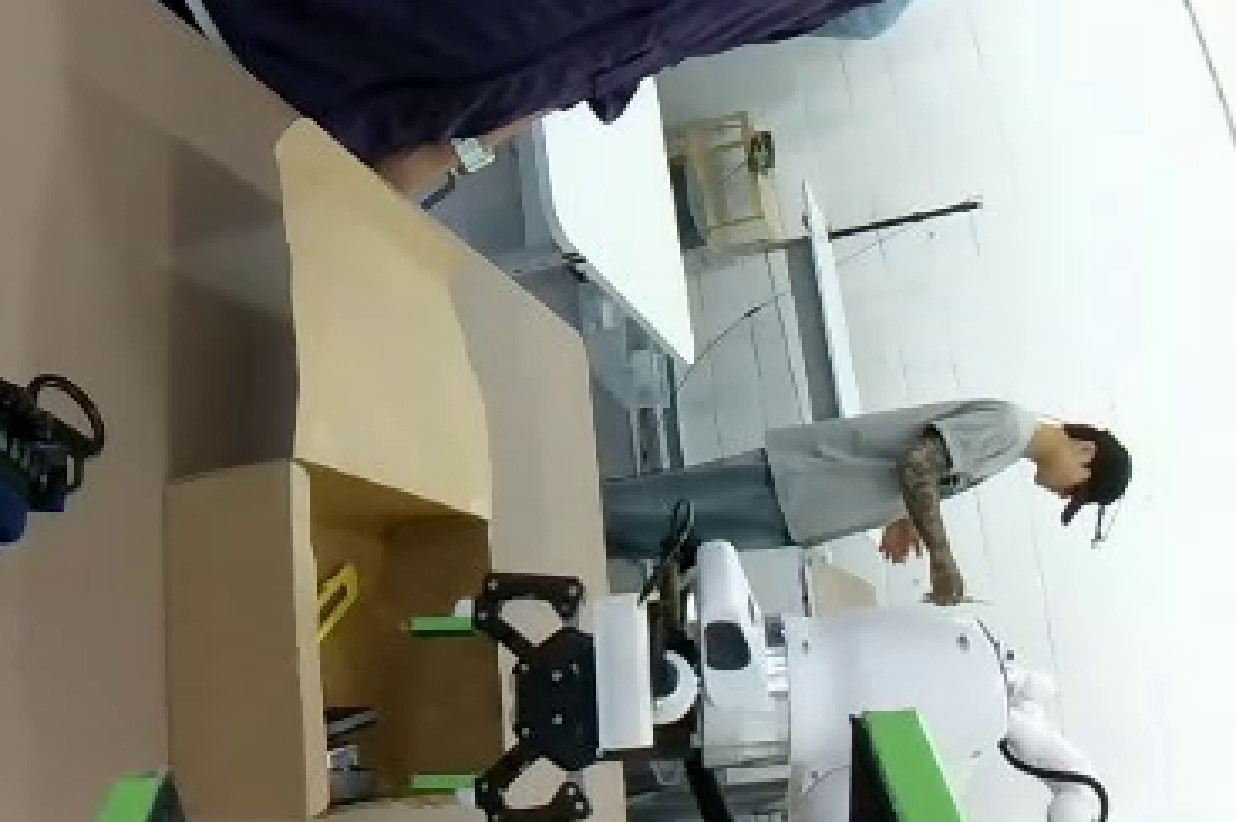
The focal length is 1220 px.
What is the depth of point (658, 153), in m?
1.78
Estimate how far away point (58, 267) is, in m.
0.58
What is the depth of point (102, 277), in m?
0.62
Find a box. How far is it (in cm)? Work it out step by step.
Position in the image: (382, 480)
Edges: (299, 129), (336, 704)
Size in pixels = sqrt((336 - 299)**2 + (704 - 129)**2) = 576 px
True size ~ 35.6 cm
Depth = focal length * true size / size in pixels = 1220 * 35.6 / 576 = 75.4 cm
